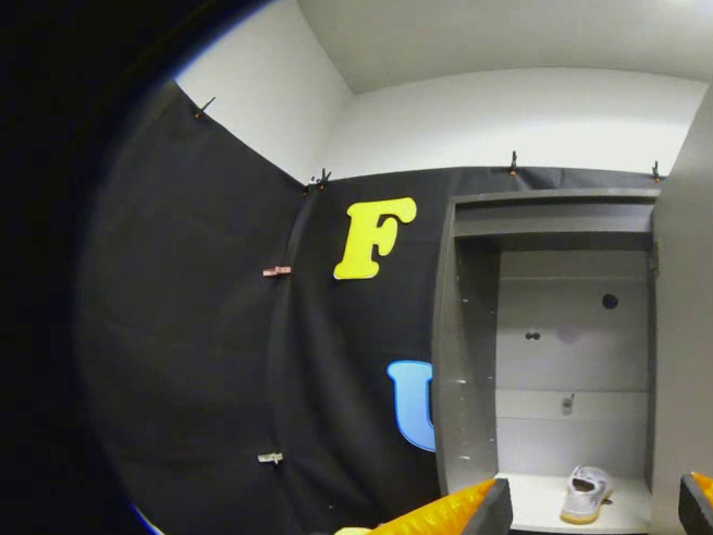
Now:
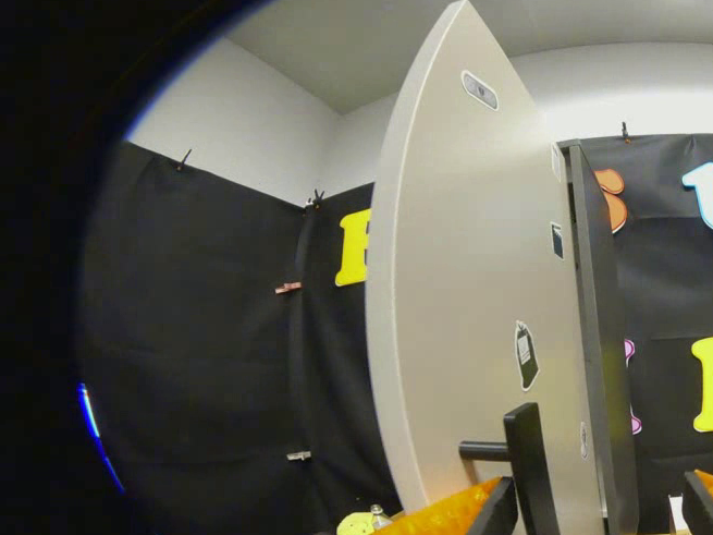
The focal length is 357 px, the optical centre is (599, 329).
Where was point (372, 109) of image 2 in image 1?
[391, 95]
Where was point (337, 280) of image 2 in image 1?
[337, 272]
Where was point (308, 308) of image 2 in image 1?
[296, 298]
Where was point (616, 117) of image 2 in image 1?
[650, 156]
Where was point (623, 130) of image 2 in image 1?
[654, 169]
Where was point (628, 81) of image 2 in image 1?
[661, 115]
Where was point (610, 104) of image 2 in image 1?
[642, 136]
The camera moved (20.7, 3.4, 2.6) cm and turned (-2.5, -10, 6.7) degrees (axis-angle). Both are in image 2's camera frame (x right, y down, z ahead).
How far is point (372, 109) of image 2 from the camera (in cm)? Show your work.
Match in image 1: (391, 95)
Lens distortion: too large to triangulate
Depth ≈ 111.9 cm
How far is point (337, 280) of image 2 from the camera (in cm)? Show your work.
Match in image 1: (337, 272)
Lens distortion: too large to triangulate
Depth ≈ 92.6 cm
